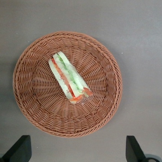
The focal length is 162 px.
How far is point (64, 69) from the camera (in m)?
0.396
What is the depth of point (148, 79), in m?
0.483
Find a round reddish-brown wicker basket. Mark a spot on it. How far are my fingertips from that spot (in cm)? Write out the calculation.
Where the fingertips would meet: at (79, 138), depth ≈ 16.3 cm
Round reddish-brown wicker basket: at (37, 109), depth ≈ 47.7 cm
Forward = object depth − fingertip depth = 47.7 − 16.3 = 31.4 cm
Right of the fingertips ≈ -15.0 cm
Down from the fingertips ≈ 1.6 cm
Distance = √(forward² + right² + down²) = √(31.4² + (-15.0)² + 1.6²) = 34.8 cm
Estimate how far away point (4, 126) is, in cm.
51.9
